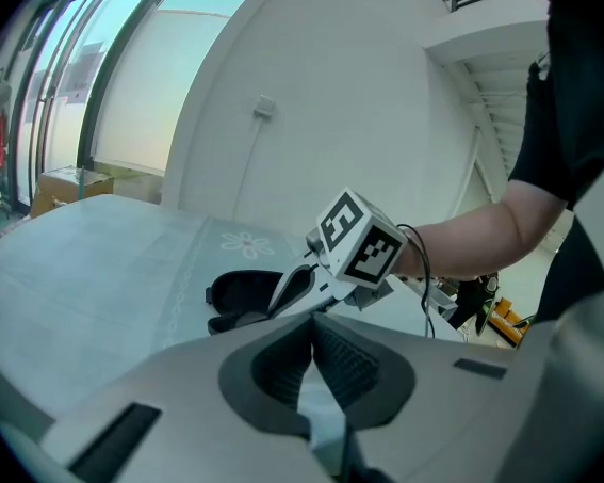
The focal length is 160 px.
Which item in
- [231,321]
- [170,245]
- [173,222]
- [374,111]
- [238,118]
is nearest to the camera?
[231,321]

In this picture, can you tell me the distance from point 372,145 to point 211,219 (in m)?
0.932

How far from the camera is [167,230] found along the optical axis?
0.357 meters

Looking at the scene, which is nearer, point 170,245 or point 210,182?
point 170,245

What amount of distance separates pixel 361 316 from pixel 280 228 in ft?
2.205

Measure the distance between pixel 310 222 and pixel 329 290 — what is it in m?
0.772

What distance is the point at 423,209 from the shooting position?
1.156 metres

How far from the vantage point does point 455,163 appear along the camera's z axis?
106.2cm

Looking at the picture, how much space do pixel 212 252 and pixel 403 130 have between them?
48.97 inches

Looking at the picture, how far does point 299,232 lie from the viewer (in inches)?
36.98

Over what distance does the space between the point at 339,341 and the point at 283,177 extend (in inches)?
32.08

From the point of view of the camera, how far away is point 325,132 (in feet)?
2.405

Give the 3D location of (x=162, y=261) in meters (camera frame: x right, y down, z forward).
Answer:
(-0.270, 0.041, 0.259)

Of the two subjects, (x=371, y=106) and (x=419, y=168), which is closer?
(x=371, y=106)

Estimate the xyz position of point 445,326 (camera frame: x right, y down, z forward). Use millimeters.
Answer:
(428, 264, 349)

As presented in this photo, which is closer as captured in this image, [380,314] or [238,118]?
[380,314]

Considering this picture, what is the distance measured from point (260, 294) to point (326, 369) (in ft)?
0.675

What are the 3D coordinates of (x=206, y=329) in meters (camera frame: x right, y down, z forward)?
(-0.130, 0.119, 0.186)

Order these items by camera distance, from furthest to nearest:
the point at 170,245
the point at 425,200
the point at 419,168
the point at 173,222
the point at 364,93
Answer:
the point at 425,200
the point at 419,168
the point at 364,93
the point at 173,222
the point at 170,245

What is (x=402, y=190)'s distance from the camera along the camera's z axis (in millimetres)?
1008

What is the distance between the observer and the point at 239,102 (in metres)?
0.578

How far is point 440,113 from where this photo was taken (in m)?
0.807

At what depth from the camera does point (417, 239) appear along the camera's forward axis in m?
0.174
